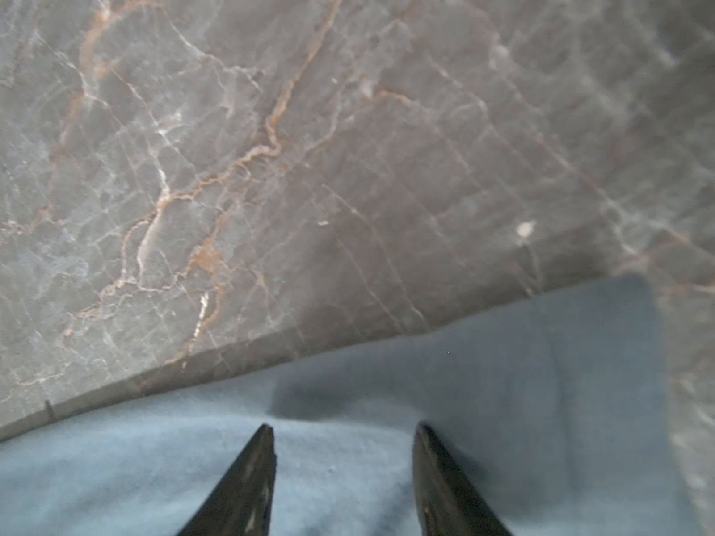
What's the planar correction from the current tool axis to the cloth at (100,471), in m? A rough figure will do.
Aligning the claw with the cloth at (100,471) in the end effector's frame takes 0.12 m to the left and 0.06 m down.
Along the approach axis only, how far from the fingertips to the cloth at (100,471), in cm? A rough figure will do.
Along the tool axis, the cloth at (100,471) sits beyond the tool tip by 3 cm.
